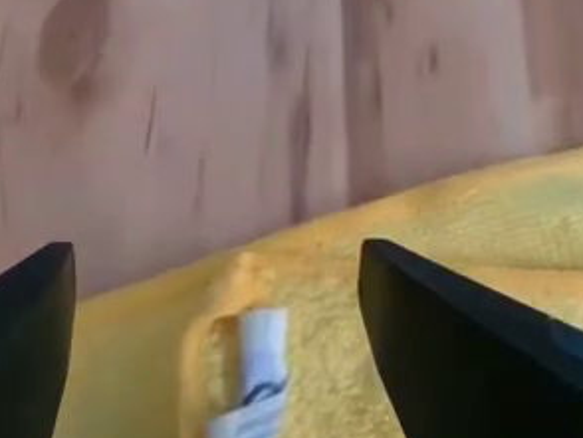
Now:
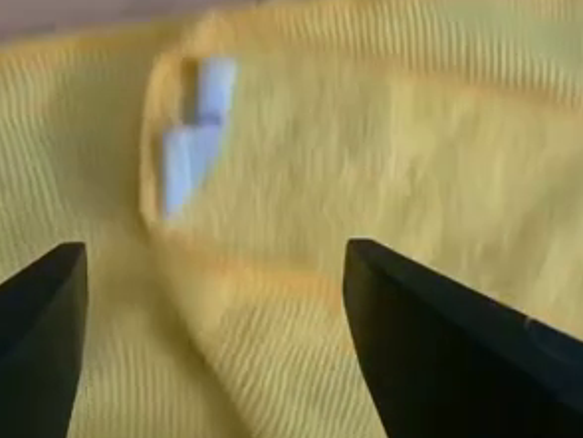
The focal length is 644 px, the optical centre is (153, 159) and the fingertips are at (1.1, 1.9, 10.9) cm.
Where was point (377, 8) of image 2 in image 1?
[438, 204]
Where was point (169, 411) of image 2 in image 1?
out of view
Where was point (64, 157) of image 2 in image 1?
out of view
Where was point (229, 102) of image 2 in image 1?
[283, 356]
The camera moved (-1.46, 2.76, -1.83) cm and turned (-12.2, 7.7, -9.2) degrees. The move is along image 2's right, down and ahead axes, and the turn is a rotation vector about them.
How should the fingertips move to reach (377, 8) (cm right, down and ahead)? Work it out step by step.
In image 1: (438, 204)
Lens distortion: small
Without the rotation = (438, 204) rotated by (12.2, -7.7, 9.2) degrees = (341, 104)
Parallax in y = 104 - 8 = 96 px
Pixels from centre = 104 - 159 = -55 px
Depth = (focal length * move down - pixels from centre * move ahead) / parallax = (644 * 2.76 - (-55) * (-1.83)) / 96 = (1777.44 - 100.65) / 96 = 1676.79 / 96 = 17.5 cm
Right of the camera = (x - centre x) * depth / focal length = (377 - 153) * 17.5 / 644 = 6.1 cm
Down from the camera = (y - centre y) * depth / focal length = (8 - 159) * 17.5 / 644 = -4.1 cm
From the fingertips = (right, down, depth) - fingertips = (6.1, -4.1, 17.5) - (1.1, 1.9, 10.9) = (5.0, -6.0, 6.6) cm
Would closing now pinch that exact spot? no
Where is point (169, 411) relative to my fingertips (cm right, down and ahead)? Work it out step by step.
In image 1: out of view, so can't triangulate
Estimated depth ≈ 15.8 cm
Right of the camera = (x - centre x) * depth / focal length = (169 - 153) * 15.8 / 644 = 0.4 cm
Down from the camera = (y - centre y) * depth / focal length = (411 - 159) * 15.8 / 644 = 6.2 cm
From the fingertips = (right, down, depth) - fingertips = (0.4, 6.2, 15.8) - (1.1, 1.9, 10.9) = (-0.7, 4.3, 4.9) cm
Would closing now pinch that exact spot? no
